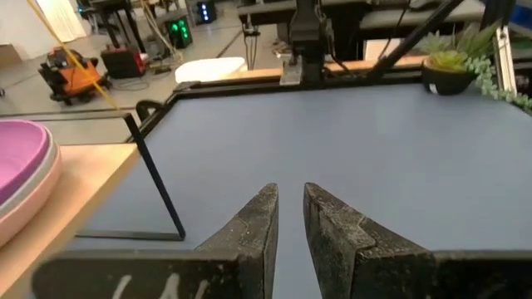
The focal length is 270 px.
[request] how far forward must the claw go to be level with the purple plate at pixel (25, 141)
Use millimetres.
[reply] 123mm from the fingertips.
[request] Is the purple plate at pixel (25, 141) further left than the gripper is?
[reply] yes
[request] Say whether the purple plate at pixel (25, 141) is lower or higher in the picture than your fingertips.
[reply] In the picture, the purple plate at pixel (25, 141) appears higher than the fingertips.
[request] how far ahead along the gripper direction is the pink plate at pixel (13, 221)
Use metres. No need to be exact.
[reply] About 0.05m.
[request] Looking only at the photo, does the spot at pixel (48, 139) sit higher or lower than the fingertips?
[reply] In the photo, the spot at pixel (48, 139) appears higher than the fingertips.
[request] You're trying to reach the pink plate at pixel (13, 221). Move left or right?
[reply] I'd say left.
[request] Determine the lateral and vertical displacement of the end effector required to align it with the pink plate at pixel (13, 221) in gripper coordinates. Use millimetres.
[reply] Move the gripper 171mm left and 43mm down.
